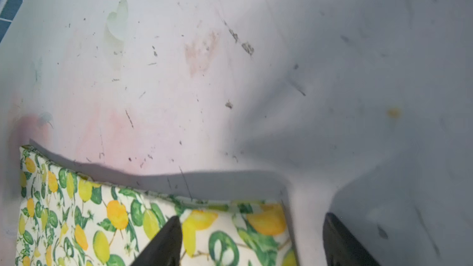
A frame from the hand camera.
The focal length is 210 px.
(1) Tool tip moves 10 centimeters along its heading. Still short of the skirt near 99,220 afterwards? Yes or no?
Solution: no
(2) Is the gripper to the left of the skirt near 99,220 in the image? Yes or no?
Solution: no
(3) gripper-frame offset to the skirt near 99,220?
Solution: 12.7 centimeters to the left, 7.7 centimeters down and 5.9 centimeters forward
